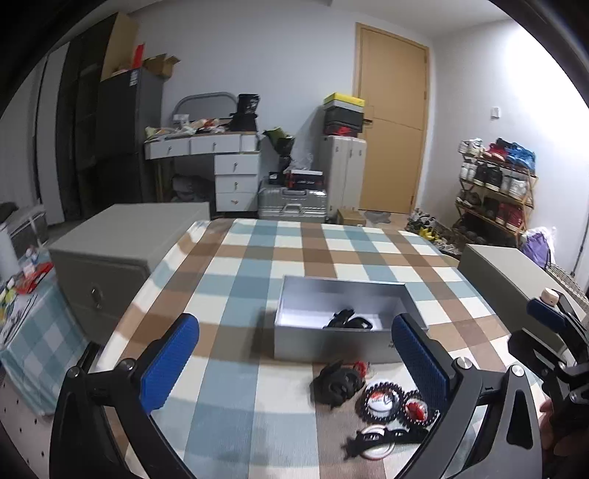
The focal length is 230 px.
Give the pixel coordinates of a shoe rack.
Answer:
(497,184)

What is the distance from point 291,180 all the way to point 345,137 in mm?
559

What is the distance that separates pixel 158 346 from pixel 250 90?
7.294 feet

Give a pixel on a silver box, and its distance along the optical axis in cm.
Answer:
(332, 344), 23.3 cm

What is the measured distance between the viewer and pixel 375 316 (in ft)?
1.076

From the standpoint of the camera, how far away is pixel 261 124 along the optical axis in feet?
6.031

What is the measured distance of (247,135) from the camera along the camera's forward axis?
1506 millimetres

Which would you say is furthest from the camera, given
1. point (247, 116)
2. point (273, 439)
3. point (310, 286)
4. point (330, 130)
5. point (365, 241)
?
point (330, 130)

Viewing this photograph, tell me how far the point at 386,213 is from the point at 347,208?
2.683 ft

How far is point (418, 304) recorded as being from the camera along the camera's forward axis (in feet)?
1.175

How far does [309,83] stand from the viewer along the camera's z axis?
1677mm

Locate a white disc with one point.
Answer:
(379,453)

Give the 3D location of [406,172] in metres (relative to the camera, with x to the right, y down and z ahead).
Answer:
(1.230, -0.869, 2.177)

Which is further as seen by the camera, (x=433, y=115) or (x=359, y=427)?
(x=433, y=115)

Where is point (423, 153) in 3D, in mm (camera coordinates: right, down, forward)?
(1429, -1093, 2055)

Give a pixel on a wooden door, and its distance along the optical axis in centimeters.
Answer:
[390, 121], 190.0 centimeters

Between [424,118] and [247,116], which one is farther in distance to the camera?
[424,118]

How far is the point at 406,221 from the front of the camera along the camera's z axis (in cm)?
215.9

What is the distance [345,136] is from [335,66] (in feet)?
2.750

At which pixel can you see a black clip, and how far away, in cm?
(336, 383), 19.9 cm

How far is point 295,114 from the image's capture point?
5.973ft

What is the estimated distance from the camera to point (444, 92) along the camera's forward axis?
1555 mm
